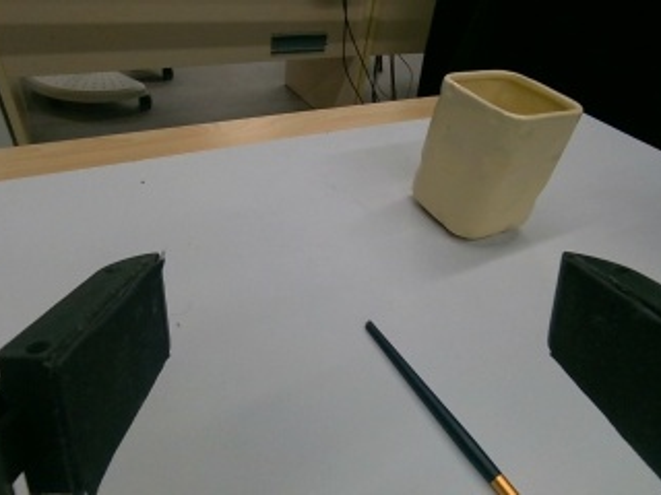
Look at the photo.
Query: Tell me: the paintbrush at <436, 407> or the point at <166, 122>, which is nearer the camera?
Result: The paintbrush at <436, 407>
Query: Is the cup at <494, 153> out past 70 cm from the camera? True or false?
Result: False
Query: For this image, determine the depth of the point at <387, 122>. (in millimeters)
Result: Around 573 mm
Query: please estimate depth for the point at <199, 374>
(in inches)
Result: Around 9.5 in
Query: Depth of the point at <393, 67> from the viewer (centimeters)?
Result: Around 192.7 cm
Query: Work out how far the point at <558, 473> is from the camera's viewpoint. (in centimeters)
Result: Around 22.6 cm
